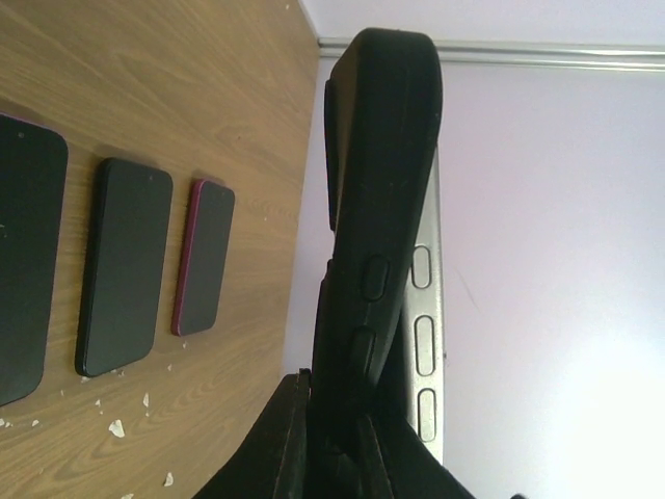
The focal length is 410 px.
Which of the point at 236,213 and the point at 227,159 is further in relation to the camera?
the point at 236,213

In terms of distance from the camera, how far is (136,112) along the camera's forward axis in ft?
0.937

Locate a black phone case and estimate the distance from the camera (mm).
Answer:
[375,198], 61 mm

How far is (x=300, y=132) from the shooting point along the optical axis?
0.652 m

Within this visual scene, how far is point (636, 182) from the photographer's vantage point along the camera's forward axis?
657mm

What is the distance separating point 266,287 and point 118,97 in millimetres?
363

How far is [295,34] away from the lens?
1.883 feet

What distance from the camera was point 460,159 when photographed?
712 millimetres

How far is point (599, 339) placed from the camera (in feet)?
2.196

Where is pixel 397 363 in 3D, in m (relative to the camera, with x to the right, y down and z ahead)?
(0.013, 0.021, 0.078)

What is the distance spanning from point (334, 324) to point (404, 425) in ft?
0.067

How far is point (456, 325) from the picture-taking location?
0.717 m

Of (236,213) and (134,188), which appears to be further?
(236,213)

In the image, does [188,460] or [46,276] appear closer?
[46,276]

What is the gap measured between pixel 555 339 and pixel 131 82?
0.707 meters

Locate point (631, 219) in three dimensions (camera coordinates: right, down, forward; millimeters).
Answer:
(490, -55, 659)

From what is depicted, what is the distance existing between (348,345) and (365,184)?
1.03 inches

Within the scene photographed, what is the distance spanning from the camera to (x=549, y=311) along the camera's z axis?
0.685 metres
